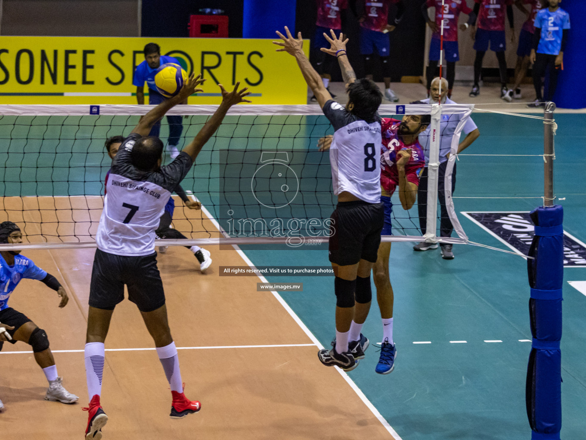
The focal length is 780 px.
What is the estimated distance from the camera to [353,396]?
6.62 meters

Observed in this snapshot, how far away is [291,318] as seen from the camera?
809cm

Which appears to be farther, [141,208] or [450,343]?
[450,343]

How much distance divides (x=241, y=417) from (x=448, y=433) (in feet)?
5.38

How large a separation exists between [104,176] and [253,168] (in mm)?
2529

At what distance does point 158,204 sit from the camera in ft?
17.2

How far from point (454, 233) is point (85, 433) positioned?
6.54 metres

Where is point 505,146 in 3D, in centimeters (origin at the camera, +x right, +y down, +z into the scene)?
(406, -141, 1500)

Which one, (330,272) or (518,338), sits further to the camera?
(330,272)

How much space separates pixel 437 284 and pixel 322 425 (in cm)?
334

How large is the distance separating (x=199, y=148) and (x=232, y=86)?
11.4 meters

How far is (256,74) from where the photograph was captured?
16.3 meters

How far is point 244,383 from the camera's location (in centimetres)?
677

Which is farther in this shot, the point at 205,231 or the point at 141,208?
the point at 205,231

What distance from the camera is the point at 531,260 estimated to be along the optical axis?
5.76 meters

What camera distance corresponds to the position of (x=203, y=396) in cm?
652

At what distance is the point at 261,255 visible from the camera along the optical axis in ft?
32.1

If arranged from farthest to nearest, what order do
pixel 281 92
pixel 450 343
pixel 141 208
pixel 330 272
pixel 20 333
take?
1. pixel 281 92
2. pixel 330 272
3. pixel 450 343
4. pixel 20 333
5. pixel 141 208

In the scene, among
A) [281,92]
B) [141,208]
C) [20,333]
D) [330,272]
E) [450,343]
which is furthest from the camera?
[281,92]

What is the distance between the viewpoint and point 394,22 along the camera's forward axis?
1841 centimetres

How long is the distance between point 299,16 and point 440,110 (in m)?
13.6

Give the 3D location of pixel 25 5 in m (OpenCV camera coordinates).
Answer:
(-6.48, -5.18, 18.71)

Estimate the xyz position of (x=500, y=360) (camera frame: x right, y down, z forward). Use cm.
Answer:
(194, 132, 734)
